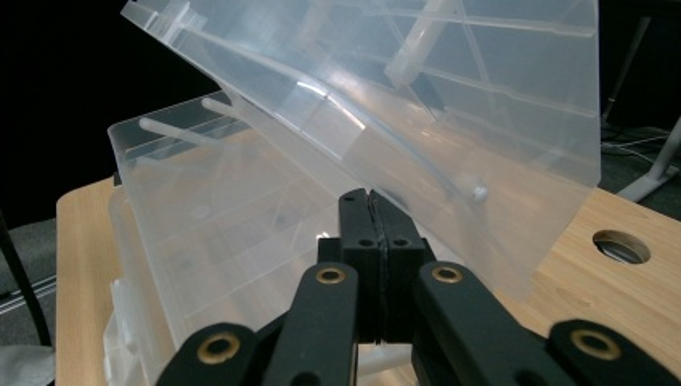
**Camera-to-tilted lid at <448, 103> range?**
4.2 inches

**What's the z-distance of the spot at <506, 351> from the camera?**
2.0 inches

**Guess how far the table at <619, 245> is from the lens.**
14.9 inches

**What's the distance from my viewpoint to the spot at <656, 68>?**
61.2 inches

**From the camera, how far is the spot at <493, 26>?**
3.8 inches

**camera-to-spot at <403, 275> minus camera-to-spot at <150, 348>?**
-5.6 inches

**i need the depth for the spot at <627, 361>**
2.0 inches

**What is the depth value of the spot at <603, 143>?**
65.2 inches

